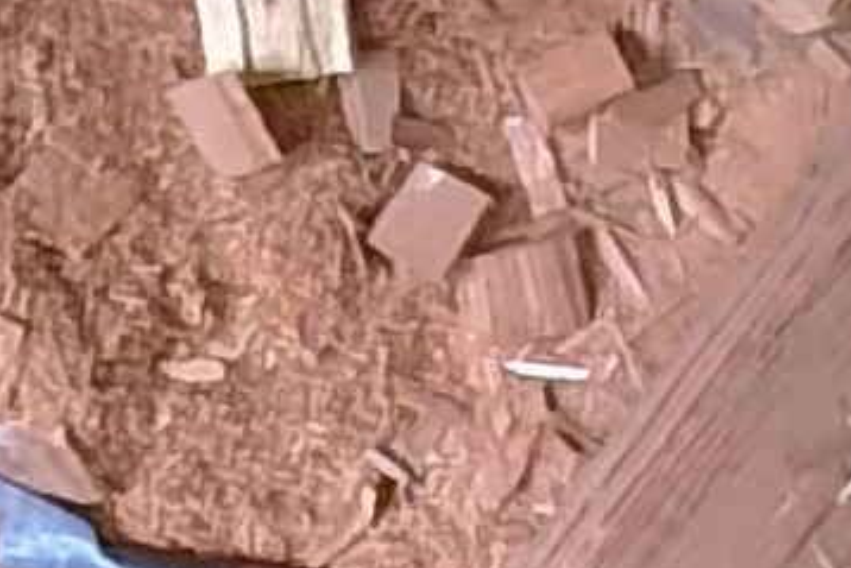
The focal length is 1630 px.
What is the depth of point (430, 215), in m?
0.696
